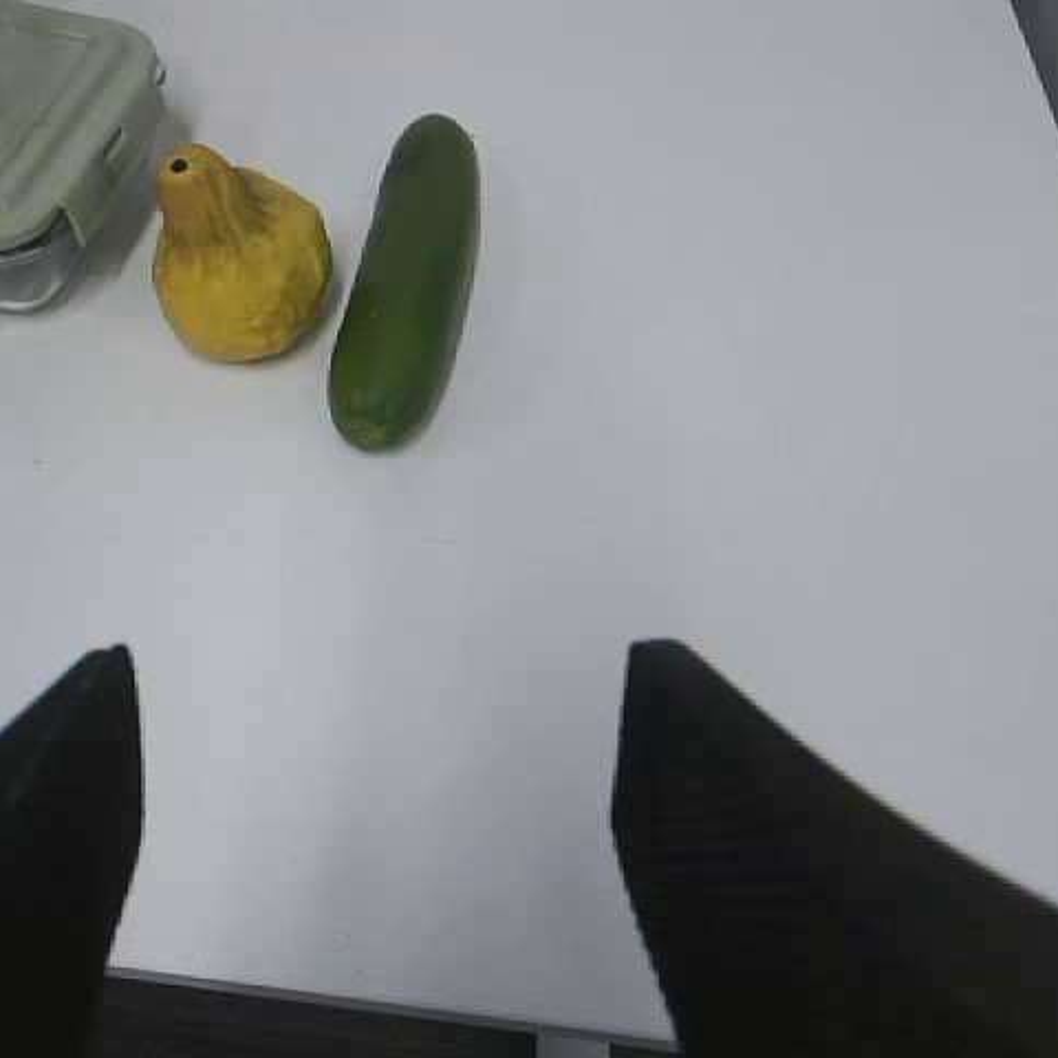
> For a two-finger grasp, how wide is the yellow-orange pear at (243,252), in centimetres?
The yellow-orange pear at (243,252) has a width of 6.5cm.
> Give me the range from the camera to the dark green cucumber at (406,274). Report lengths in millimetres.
The estimated depth of the dark green cucumber at (406,274) from the camera is 402mm.
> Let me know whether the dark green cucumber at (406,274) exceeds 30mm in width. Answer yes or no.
yes
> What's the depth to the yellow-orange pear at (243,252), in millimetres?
Relative to the camera, the yellow-orange pear at (243,252) sits at a depth of 385mm.
